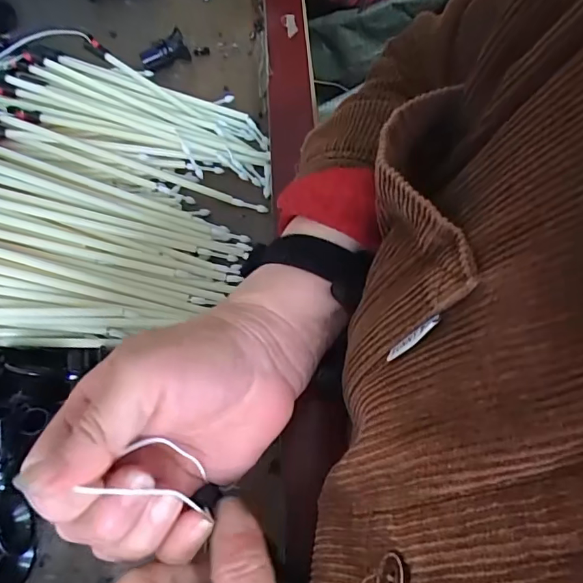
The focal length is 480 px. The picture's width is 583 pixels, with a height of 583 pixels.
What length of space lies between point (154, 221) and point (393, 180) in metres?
0.217

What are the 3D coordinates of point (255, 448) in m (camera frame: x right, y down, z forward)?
(-0.016, 0.072, 0.218)

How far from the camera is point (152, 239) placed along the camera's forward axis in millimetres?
345

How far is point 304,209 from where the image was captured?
0.247 meters

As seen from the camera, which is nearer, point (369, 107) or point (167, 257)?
point (369, 107)

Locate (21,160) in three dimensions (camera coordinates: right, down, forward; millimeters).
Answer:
(-196, -95, 347)

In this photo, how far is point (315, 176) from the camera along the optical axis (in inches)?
9.76

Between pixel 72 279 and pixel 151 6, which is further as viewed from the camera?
pixel 151 6

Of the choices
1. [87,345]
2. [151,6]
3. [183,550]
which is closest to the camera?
[183,550]

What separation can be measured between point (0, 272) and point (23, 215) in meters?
0.042

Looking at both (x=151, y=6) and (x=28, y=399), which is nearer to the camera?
(x=28, y=399)

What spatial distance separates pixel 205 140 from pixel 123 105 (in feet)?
0.250

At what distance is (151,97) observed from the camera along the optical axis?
41.3cm

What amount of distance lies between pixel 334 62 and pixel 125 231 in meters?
0.572

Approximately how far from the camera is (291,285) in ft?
0.751

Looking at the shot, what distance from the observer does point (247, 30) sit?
483mm

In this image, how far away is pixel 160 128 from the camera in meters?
0.386

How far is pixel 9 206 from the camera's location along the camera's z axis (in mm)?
323

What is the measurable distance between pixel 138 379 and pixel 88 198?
209 mm

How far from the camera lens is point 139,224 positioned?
0.346m

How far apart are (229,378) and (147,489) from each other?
2.06 inches

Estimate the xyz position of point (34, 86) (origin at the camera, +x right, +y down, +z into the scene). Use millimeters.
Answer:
(-209, -167, 390)

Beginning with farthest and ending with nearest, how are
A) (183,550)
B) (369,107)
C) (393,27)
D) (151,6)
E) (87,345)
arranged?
(393,27)
(151,6)
(87,345)
(369,107)
(183,550)
